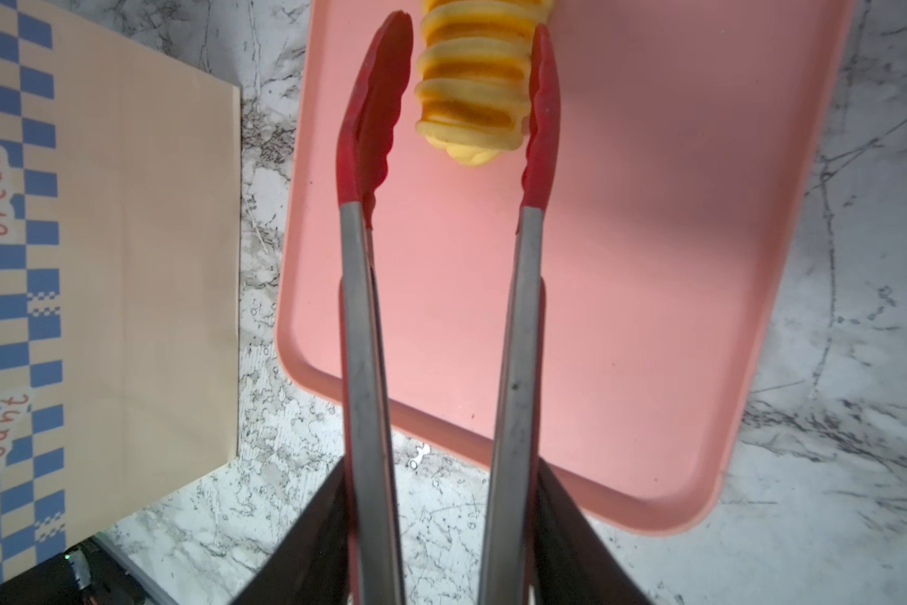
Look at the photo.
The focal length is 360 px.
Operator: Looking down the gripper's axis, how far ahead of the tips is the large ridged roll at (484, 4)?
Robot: I'd say 4.7 inches.
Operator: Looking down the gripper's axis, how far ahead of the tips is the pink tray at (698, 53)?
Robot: I'd say 5.0 inches.
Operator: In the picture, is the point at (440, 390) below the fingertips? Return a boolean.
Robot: False.
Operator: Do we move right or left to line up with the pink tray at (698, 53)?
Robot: Looks like right.
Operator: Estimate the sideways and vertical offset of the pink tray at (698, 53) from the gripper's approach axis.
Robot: It's 4.7 inches right and 3.9 inches up in the gripper's frame.
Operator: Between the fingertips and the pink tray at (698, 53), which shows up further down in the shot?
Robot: In the shot, the fingertips appear further down.
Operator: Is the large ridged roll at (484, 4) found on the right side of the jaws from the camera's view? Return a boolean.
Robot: true
